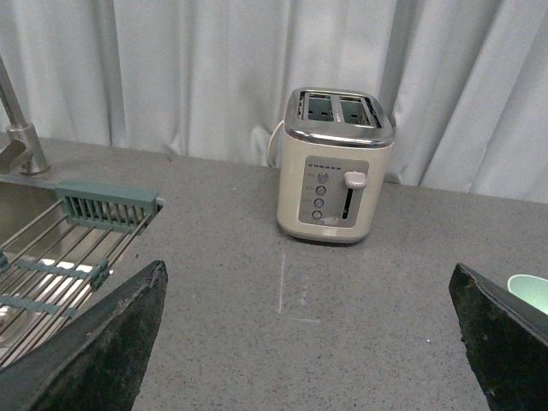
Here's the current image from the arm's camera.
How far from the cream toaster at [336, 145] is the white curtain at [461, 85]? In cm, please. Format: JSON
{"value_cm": 33.4}
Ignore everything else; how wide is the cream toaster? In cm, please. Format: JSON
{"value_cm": 14.1}
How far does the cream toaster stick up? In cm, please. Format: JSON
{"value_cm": 18.9}
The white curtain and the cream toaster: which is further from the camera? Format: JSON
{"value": "white curtain"}
